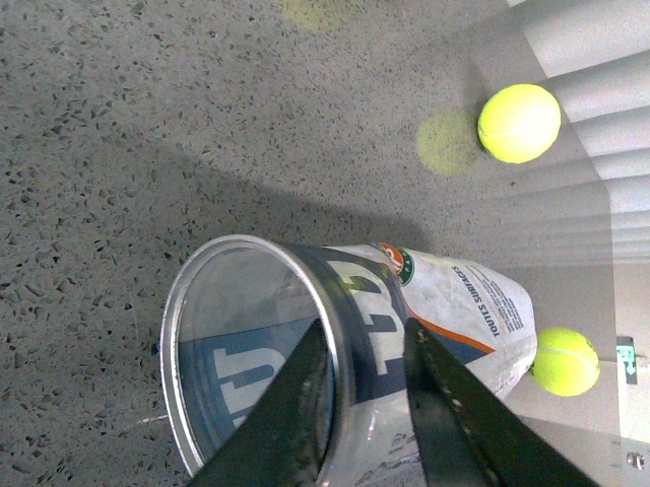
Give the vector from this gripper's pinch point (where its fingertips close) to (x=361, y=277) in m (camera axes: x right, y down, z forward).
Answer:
(0.001, -0.014, 0.010)

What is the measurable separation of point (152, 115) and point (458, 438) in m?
0.133

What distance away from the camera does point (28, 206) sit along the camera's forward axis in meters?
0.109

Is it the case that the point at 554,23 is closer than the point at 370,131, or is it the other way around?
the point at 370,131

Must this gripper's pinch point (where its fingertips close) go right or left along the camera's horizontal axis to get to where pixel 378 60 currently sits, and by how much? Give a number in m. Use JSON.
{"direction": "right", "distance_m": 0.025}

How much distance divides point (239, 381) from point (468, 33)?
385mm

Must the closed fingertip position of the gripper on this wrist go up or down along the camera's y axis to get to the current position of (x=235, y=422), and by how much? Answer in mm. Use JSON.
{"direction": "down", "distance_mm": 34}

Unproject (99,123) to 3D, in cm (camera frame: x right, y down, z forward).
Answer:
(-7.0, -3.9, 12.5)

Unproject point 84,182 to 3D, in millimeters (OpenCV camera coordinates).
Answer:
(-72, -20, 120)

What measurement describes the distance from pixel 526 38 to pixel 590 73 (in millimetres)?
106

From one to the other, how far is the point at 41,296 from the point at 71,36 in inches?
3.10

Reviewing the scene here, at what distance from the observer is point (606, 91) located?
1.854ft

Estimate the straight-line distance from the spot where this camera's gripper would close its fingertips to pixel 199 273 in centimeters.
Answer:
5.2

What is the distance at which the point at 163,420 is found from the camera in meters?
0.130

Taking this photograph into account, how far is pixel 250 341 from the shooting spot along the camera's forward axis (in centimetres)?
13.7

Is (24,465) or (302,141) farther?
(302,141)

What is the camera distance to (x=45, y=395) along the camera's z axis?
10.7 centimetres

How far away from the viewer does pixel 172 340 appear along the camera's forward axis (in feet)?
0.405

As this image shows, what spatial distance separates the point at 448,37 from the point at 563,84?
0.346 metres

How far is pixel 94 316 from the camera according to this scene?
11.8cm

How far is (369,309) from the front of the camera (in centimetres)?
10.2

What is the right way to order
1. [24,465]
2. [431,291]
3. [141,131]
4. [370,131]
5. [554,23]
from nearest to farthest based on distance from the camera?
[24,465] → [141,131] → [431,291] → [370,131] → [554,23]

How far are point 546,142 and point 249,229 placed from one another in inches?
11.67

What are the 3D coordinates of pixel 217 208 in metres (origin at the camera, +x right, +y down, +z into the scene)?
(-0.040, -0.016, 0.154)

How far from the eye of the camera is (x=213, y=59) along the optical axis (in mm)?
159

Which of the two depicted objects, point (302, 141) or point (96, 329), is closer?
point (96, 329)

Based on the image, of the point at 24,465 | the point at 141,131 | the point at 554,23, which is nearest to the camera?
the point at 24,465
